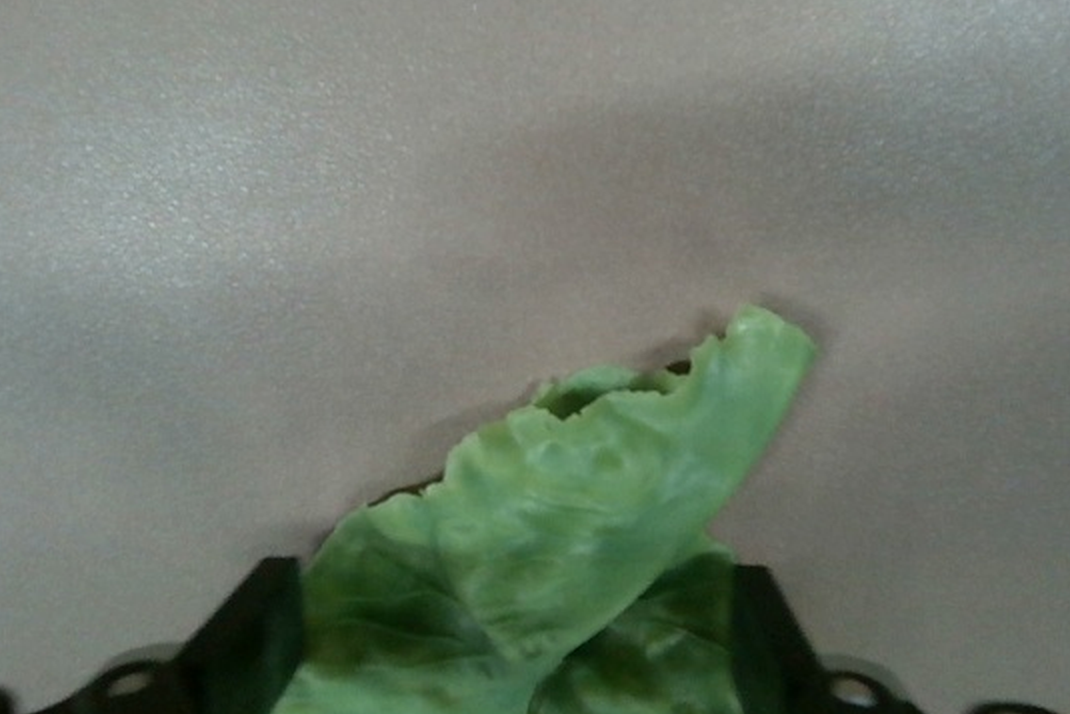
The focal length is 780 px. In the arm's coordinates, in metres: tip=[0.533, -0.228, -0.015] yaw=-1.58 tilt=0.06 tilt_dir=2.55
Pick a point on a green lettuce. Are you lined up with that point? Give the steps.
Green lettuce: at (559, 597)
Spot straight below the gripper: (515, 605)
Offset right in the picture ≈ 0.011 m
Offset up in the picture ≈ 0.017 m
Picture right, in the arm's axes = (cos(yaw), sin(yaw)) = (cos(-1.58), sin(-1.58)) = (-0.009, -1.000)
Picture up, in the arm's axes = (-sin(yaw), cos(yaw)) = (1.000, -0.009)
Move = offset right × picture right + offset up × picture up = 0.011 × (-0.009, -1.000) + 0.017 × (1.000, -0.009) = (0.017, -0.011) m
Goal = tip + move = (0.533, -0.228) + (0.017, -0.011) = (0.550, -0.239) m
Distance to move = √(0.017² + (-0.011)²) = 0.02025 m
Lined up (within 0.02 m)? 0.02025 ≥ 0.02, so no
